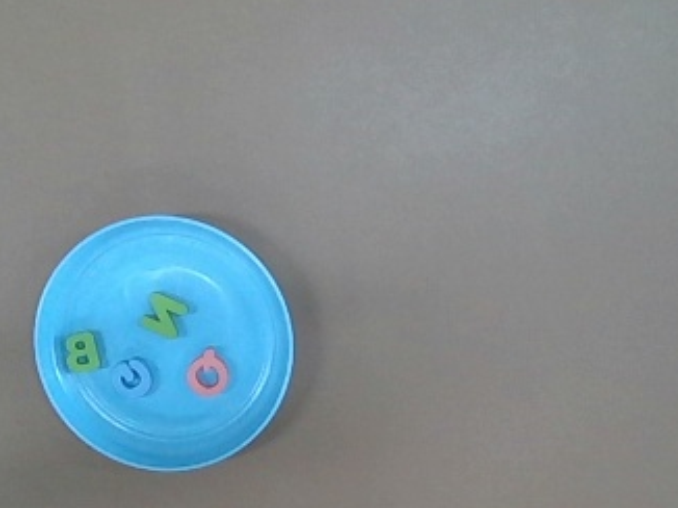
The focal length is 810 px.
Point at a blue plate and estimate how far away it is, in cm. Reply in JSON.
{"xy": [165, 352], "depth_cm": 63.4}
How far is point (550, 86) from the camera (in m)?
0.589
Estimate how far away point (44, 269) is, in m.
0.631
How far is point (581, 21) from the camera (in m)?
0.579
